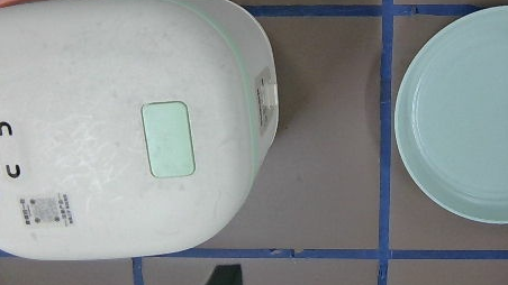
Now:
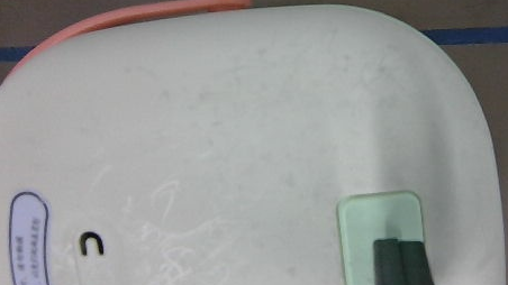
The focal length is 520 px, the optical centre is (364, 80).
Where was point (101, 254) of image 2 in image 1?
[10, 134]
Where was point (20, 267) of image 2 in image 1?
out of view
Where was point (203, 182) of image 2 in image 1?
[66, 94]
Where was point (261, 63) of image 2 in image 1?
[97, 30]
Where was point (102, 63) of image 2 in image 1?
[8, 27]
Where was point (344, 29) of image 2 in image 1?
[146, 12]
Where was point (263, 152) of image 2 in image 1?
[99, 78]
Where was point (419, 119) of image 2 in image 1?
[185, 63]
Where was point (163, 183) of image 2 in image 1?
[44, 94]
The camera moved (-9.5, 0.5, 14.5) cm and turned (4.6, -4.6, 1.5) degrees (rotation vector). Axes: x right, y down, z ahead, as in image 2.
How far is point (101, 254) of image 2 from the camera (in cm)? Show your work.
In image 1: (10, 134)
Lens distortion: small
Without the rotation = (10, 134) rotated by (-4.6, 4.6, -1.5) degrees = (66, 181)
Parallax in y = 181 − 254 = -73 px
Pixels from centre = 181 − 80 = 101 px
Depth = (focal length × move down − pixels from centre × move ahead) / parallax = (520 × 0.5 − 101 × 14.5) / (-73) = (260 − 1464.5) / (-73) = -1204.5 / (-73) = 16.5 cm
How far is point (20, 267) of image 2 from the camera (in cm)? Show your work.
In image 1: out of view, so can't triangulate
Estimated depth ≈ 17.2 cm
